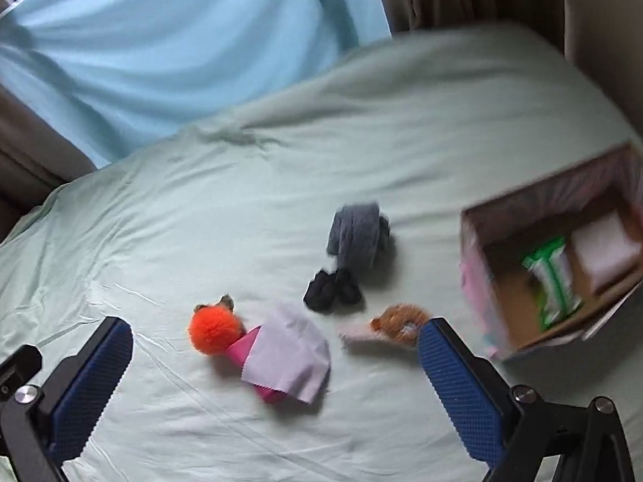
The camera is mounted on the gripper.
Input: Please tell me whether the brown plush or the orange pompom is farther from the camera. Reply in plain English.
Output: Of the brown plush and the orange pompom, the one with the larger depth is the orange pompom.
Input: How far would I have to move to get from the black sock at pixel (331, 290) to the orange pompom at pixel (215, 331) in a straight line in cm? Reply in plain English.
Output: The direct distance between the black sock and the orange pompom works out to 16.9 centimetres.
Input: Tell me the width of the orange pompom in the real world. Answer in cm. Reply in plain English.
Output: The orange pompom is roughly 7.9 centimetres across.
